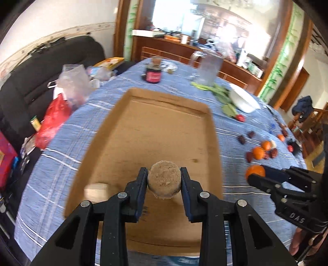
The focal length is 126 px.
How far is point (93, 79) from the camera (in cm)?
72.3
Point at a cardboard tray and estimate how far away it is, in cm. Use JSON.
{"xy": [156, 131], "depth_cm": 25.4}
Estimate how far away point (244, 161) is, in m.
0.249
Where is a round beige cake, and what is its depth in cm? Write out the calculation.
Pixel: (164, 182)
Endpoints: (147, 179), (181, 179)
Span in the image = 181 - 147 = 34 px
Physical span ≈ 2.7 cm
Distance from the camera = focal length × physical span / span in the image = 126 × 2.7 / 34 = 10.0 cm
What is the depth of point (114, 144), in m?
0.216
